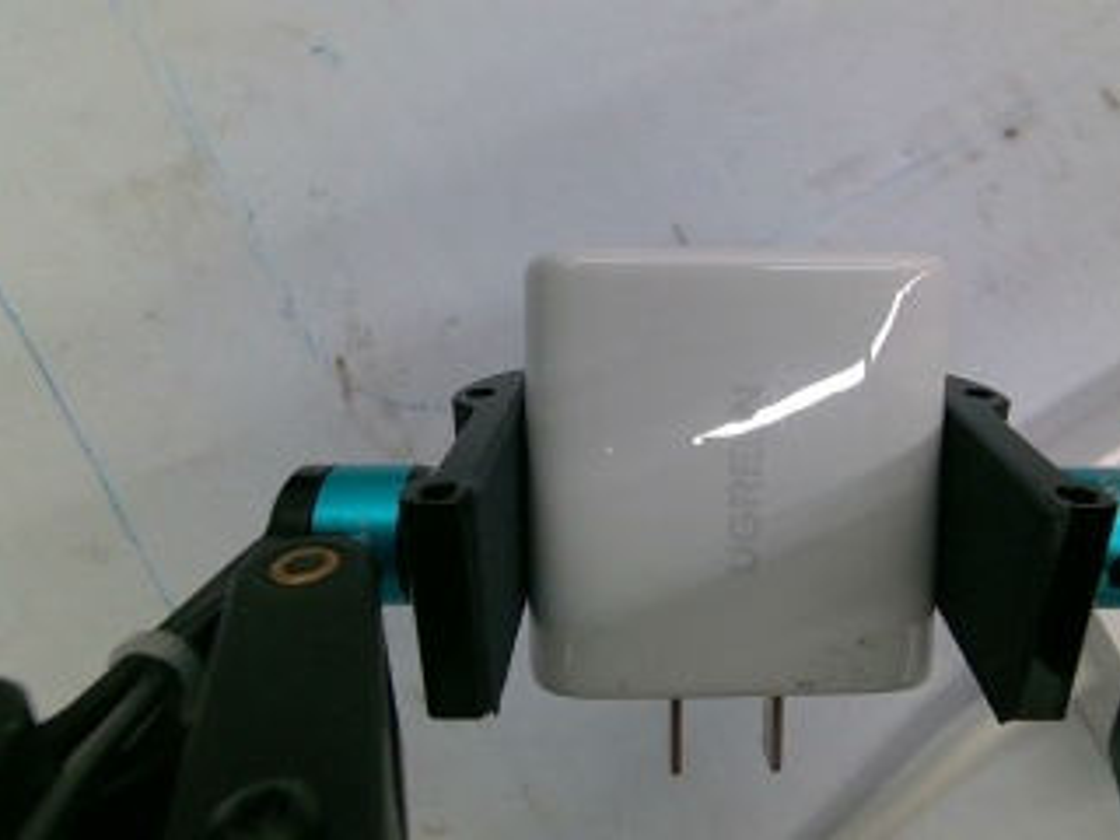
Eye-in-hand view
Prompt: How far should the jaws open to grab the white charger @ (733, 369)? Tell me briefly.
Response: For the white charger @ (733, 369), the width is 4.9cm.

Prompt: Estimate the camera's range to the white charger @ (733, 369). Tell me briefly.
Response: The camera sees the white charger @ (733, 369) at a depth of 9.1cm.

